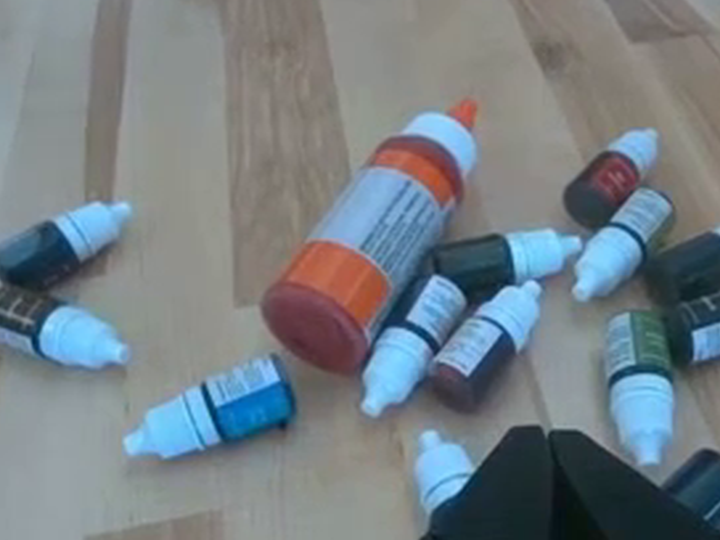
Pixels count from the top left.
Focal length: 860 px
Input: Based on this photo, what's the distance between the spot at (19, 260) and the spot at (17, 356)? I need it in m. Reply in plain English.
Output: roughly 0.03 m
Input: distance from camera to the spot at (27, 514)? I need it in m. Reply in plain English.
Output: I'd say 0.25 m.
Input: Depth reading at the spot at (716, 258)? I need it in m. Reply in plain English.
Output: Somewhere near 0.26 m.
